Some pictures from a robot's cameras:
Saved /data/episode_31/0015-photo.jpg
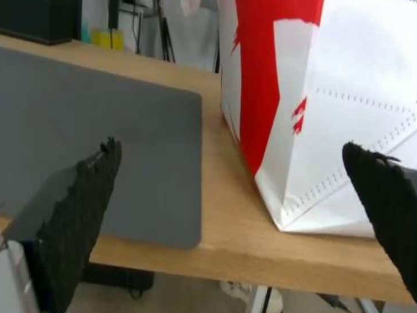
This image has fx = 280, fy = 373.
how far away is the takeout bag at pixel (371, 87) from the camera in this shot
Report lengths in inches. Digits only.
8.4
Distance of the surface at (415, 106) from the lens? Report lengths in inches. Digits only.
8.4
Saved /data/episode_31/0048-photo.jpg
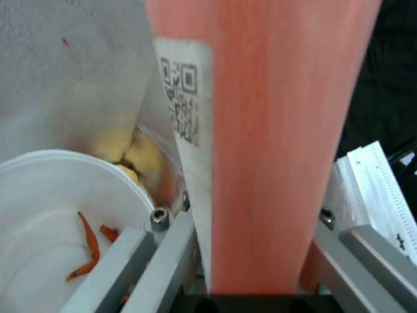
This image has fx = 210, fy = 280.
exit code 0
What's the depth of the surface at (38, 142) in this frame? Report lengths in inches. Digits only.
10.6
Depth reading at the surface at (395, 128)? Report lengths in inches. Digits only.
22.9
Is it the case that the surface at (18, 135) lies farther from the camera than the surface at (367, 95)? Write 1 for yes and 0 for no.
0
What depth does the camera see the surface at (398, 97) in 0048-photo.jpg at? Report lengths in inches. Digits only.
21.7
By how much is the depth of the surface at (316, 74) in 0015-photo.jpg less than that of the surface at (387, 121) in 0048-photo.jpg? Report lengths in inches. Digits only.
14.5
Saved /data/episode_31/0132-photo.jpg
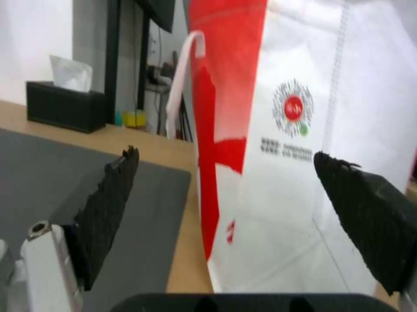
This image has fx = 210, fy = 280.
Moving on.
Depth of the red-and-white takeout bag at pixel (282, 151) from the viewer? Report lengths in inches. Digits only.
9.1
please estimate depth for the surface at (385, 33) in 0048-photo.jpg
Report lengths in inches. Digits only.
21.9
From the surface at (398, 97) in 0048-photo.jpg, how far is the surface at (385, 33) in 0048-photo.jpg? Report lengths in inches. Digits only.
5.2
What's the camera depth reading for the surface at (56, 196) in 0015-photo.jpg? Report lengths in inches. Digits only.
3.4
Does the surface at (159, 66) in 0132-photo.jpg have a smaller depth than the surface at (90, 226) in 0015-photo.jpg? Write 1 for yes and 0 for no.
0
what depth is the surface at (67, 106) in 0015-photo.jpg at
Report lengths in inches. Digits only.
14.7
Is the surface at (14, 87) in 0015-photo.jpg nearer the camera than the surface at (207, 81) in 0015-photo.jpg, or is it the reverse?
surface at (14, 87) in 0015-photo.jpg
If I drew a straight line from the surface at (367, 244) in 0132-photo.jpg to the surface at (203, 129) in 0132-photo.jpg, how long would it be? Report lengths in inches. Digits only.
8.2
